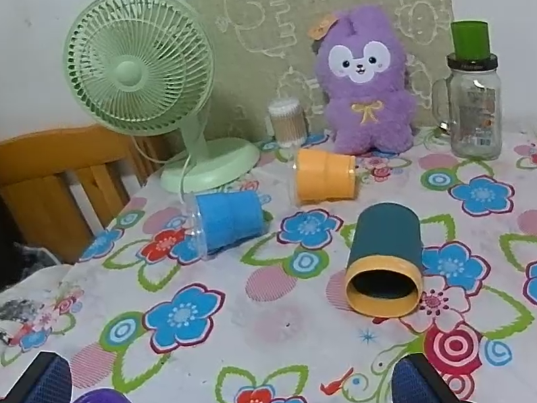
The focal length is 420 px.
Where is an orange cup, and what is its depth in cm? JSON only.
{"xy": [321, 174], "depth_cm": 48.5}
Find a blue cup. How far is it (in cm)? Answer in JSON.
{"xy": [224, 220], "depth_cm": 46.3}
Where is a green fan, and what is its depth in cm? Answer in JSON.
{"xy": [138, 51], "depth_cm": 49.5}
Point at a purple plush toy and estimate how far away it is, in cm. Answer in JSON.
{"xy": [363, 58], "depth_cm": 53.9}
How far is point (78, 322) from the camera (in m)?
0.454
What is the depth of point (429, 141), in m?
0.579
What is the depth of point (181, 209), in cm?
61.5
